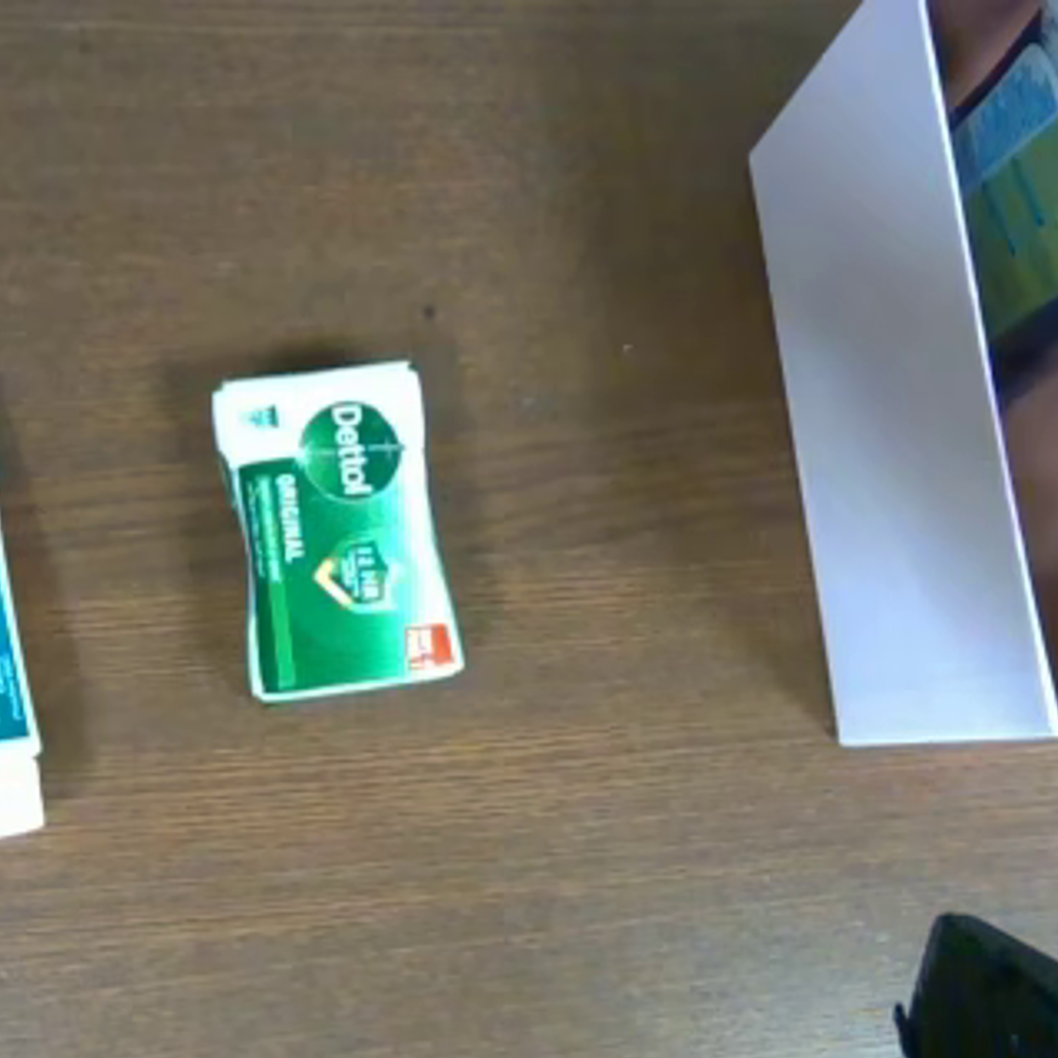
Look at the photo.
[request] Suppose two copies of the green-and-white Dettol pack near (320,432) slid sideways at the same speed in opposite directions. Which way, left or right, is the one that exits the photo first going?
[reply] left
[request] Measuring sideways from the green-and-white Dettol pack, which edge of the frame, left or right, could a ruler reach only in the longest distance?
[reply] right
